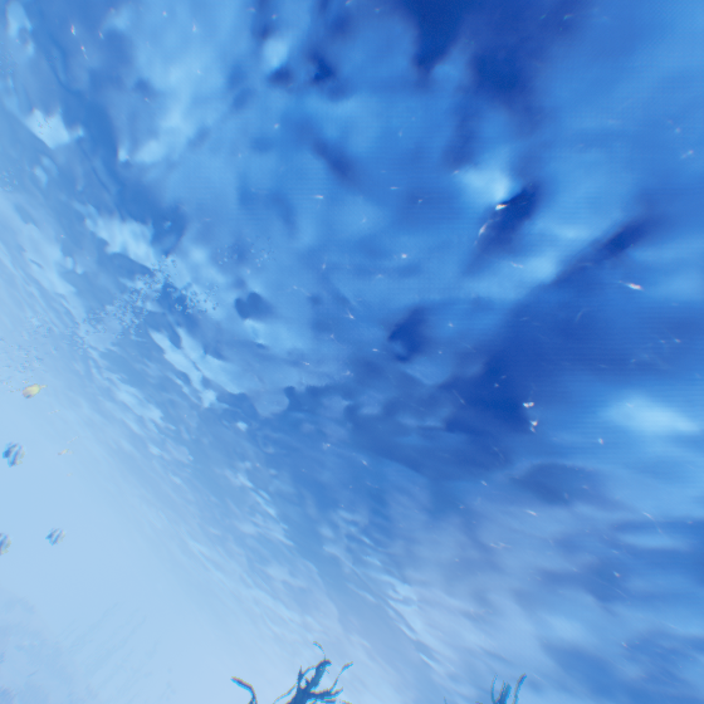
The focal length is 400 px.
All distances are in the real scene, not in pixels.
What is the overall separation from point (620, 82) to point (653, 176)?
125 centimetres

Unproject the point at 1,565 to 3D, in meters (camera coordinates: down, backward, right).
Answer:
(30.70, -56.69, -50.43)

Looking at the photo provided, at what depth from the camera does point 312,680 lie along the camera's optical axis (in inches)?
253

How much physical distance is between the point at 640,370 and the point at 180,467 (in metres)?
24.7

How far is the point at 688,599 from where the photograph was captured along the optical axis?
320 inches

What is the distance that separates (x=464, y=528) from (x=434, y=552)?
2120 mm

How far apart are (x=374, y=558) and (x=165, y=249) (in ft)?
44.4

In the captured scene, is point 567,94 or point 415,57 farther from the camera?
point 415,57

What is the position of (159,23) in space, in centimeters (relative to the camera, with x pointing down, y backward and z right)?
(-722, -892, -426)

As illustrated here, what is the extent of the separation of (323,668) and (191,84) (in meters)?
12.0

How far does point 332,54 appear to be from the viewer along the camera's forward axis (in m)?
7.04

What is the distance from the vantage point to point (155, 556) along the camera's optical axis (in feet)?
168

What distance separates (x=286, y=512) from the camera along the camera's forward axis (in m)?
18.3

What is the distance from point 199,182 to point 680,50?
9.91 metres

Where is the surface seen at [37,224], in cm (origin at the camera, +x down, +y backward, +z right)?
(-604, -1899, -1497)

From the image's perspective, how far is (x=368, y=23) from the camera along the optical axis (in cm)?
647

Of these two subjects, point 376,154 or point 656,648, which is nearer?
point 376,154

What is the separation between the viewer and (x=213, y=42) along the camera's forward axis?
833cm

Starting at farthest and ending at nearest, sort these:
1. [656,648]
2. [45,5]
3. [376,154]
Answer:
1. [45,5]
2. [656,648]
3. [376,154]

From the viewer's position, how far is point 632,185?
18.1ft

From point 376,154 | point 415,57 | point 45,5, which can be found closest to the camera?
point 415,57

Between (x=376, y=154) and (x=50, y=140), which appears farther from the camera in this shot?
(x=50, y=140)

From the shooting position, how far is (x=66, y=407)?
37.4 meters
